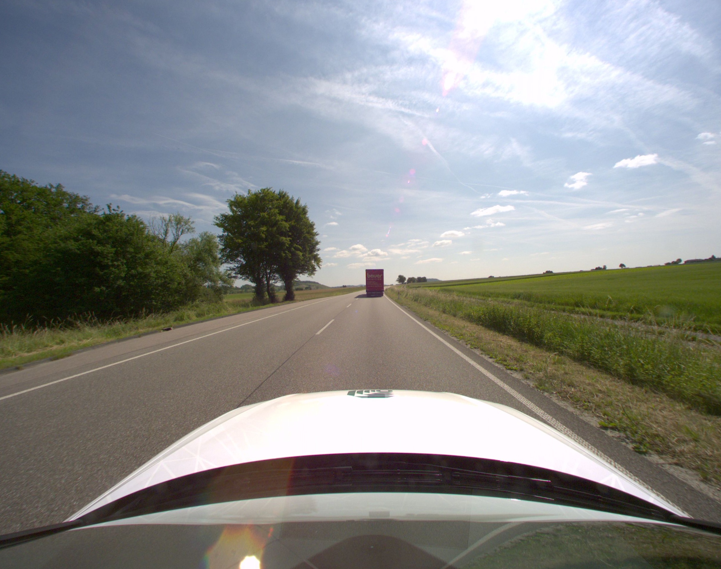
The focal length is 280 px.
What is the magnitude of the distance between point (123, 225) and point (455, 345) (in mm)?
29392

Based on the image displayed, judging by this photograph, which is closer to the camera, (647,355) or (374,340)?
(647,355)

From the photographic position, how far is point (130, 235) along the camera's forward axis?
2582 centimetres

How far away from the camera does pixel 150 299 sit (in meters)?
26.2

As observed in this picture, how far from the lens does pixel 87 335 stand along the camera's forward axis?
36.0ft

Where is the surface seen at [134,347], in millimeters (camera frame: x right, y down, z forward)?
(-6471, 1790, 8077)

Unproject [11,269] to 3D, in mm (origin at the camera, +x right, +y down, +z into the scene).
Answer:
(-40026, -1757, 32652)

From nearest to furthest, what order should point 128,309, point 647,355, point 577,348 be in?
point 647,355
point 577,348
point 128,309

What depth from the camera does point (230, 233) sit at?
26.4 m

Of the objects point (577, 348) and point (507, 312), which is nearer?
point (577, 348)

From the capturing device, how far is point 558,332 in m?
6.56

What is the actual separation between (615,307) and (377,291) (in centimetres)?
3022

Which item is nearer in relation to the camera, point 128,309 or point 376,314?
point 376,314

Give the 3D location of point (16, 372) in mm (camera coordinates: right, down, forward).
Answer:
(-7417, 1877, 6139)

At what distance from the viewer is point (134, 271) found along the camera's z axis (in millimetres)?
24185

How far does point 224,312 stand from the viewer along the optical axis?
20645 mm

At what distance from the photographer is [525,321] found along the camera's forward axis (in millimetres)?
7799

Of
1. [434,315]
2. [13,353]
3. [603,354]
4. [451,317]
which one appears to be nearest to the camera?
[603,354]

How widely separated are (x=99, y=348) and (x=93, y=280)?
20.6 meters

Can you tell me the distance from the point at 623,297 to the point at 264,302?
28.8 meters

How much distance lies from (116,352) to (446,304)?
14.6m

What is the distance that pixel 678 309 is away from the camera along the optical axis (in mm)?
10976

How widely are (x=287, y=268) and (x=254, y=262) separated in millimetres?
4647
